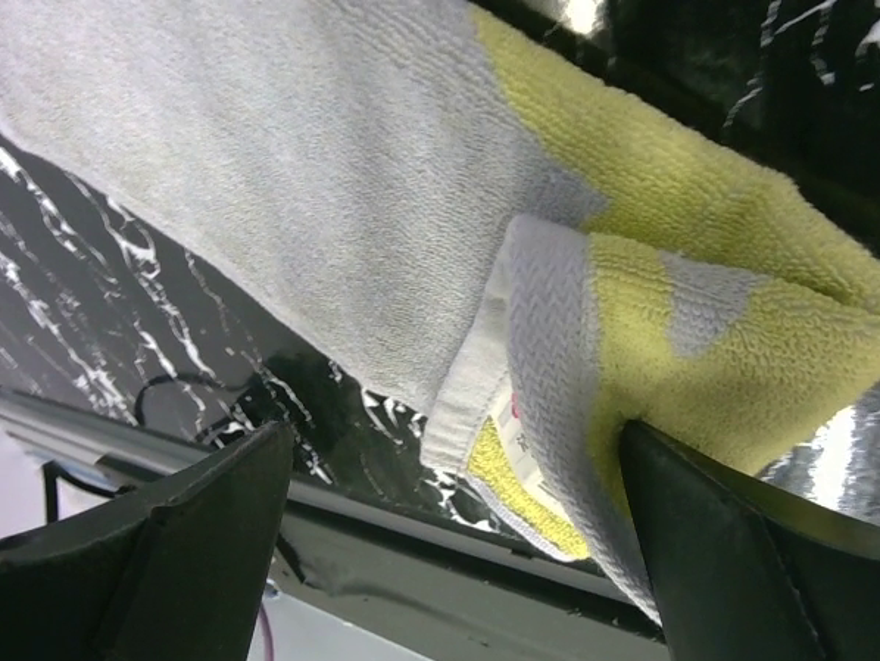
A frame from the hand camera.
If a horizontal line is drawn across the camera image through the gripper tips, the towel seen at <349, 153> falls above it.
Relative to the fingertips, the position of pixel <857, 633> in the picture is lower.
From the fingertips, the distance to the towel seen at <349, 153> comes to 8 cm.
